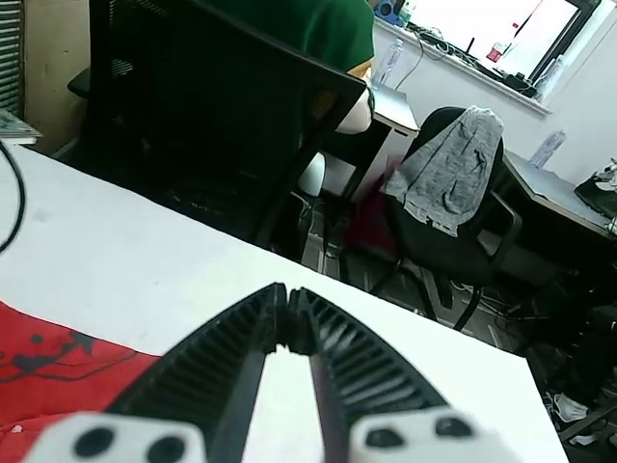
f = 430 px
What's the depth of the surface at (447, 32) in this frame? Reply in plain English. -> The depth is 222.7 centimetres.
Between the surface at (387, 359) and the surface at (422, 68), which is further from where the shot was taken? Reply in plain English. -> The more distant is the surface at (422, 68).
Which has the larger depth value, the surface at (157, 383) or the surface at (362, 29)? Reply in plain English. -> The surface at (362, 29), it's more distant.
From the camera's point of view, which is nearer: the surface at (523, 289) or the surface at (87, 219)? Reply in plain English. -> the surface at (87, 219)
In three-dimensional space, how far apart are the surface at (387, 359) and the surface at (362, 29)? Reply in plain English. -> I get 87.0 centimetres.
